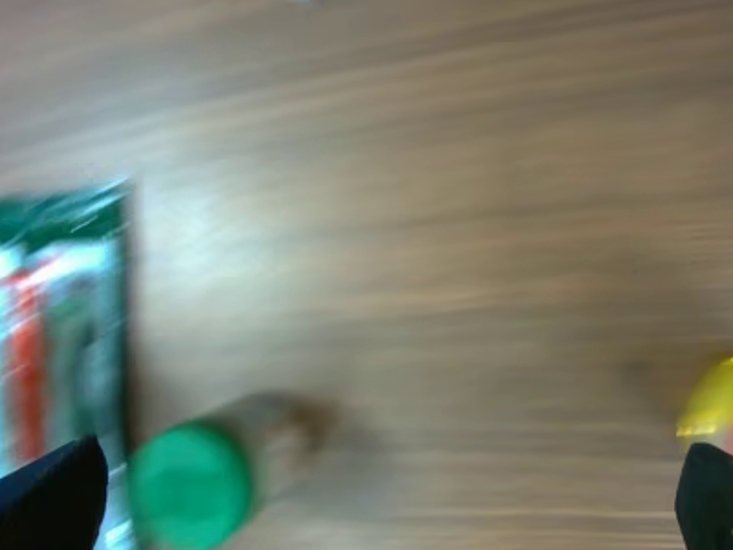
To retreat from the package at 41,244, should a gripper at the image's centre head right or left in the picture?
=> Right
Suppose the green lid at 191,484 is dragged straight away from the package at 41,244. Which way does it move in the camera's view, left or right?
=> Right
